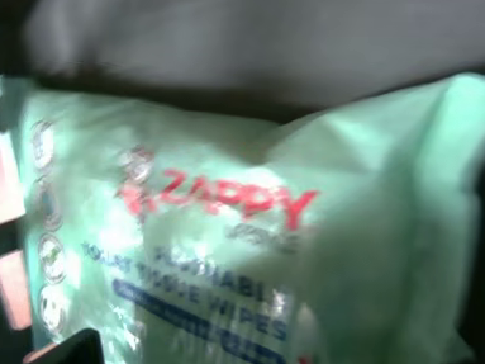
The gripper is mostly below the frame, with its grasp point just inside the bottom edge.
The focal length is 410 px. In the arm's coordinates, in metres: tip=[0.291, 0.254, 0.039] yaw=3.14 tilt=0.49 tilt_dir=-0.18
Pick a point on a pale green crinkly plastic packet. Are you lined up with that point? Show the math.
Pale green crinkly plastic packet: at (252, 244)
Spot straight below the gripper: (244, 354)
Gap right in the image ≈ 0.007 m
Gap up in the image ≈ 0.033 m
Image right, in the arm's axes = (cos(yaw), sin(yaw)) = (cos(3.14), sin(3.14)) = (-1.000, 0.002)
Image up, in the arm's axes = (-sin(yaw), cos(yaw)) = (-0.002, -1.000)
Move = gap right × image right + gap up × image up = 0.007 × (-1.000, 0.002) + 0.033 × (-0.002, -1.000) = (-0.007, -0.033) m
Goal = tip + move = (0.291, 0.254) + (-0.007, -0.033) = (0.284, 0.221) m
Length of the move = √((-0.007)² + (-0.033)²) = 0.034 m
Lined up (within 0.02 m)? 0.034 ≥ 0.02, so no
